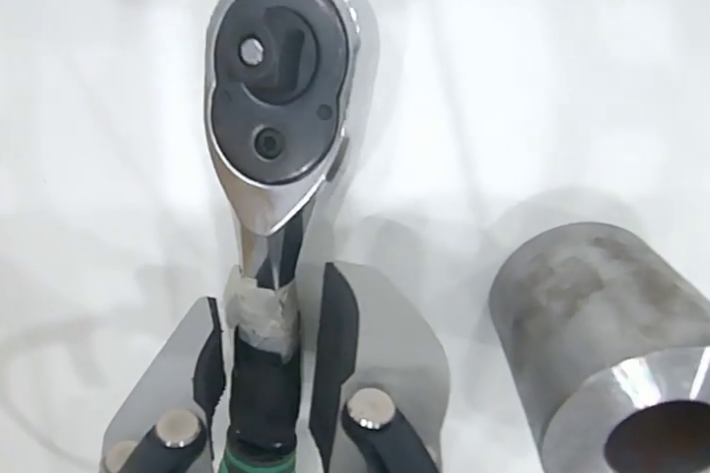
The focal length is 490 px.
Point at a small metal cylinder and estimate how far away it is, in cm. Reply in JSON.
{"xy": [683, 396], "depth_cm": 7.1}
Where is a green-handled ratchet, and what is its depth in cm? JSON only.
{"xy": [282, 47], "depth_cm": 7.9}
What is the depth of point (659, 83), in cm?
9.1
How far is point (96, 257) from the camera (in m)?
0.137
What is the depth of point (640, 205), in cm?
10.2
